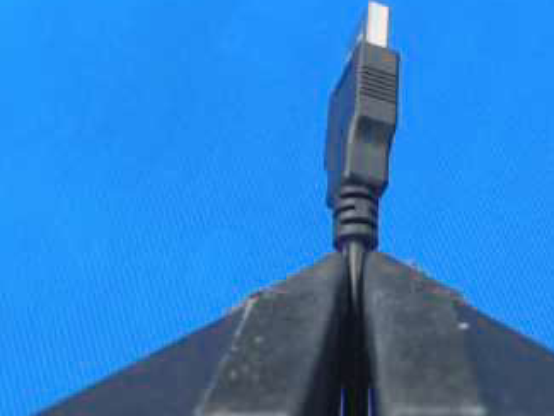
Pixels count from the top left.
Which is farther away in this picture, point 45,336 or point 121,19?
point 121,19
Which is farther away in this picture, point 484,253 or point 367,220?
point 484,253
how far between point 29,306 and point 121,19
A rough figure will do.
9 centimeters
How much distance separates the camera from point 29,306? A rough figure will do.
26 centimeters
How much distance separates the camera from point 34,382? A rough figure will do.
25 centimeters
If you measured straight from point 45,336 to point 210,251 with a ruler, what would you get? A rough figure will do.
4 centimeters
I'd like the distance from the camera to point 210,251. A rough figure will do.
27 centimeters
